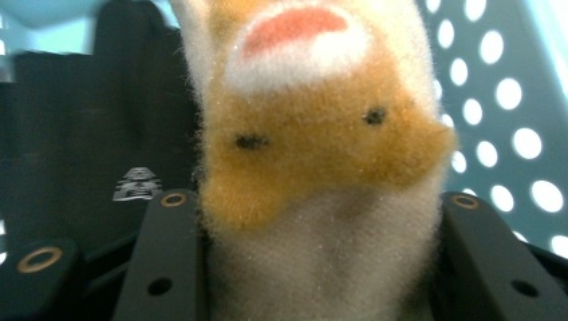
When point (453, 16) and point (181, 78) are compared by camera distance, the farther is point (181, 78).
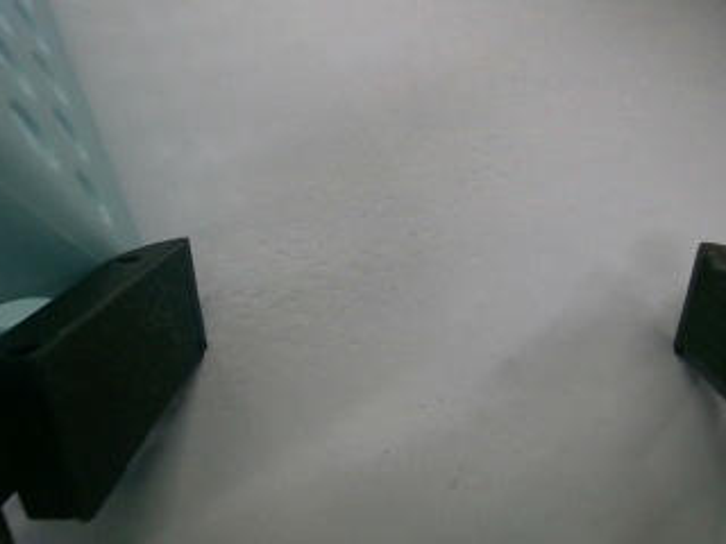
When point (541, 445) and point (407, 121) are compared by camera distance, the farther is point (407, 121).
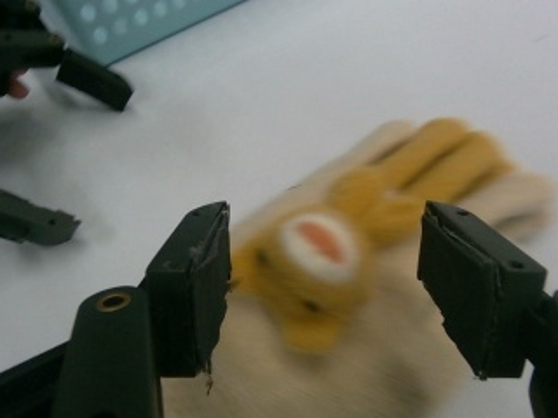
When point (47, 314) and point (35, 171) are compared by camera distance, the farther is point (35, 171).
